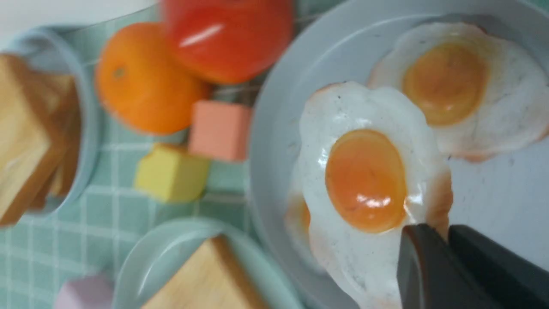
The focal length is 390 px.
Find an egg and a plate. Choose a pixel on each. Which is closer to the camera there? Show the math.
Egg: at (469, 76), depth: about 19.1 cm
Plate: at (332, 55), depth: about 22.6 cm
Comparison: 19.1 < 22.6
Answer: egg
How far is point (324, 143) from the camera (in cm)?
14.8
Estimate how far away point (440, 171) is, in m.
0.122
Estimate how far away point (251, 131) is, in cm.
24.4
